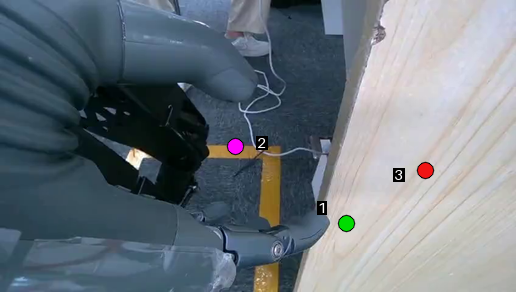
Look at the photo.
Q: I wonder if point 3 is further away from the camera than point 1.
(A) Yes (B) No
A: B
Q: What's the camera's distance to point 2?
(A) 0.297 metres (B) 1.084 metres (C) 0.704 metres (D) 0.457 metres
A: B
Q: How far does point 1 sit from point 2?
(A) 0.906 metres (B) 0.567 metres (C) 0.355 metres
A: A
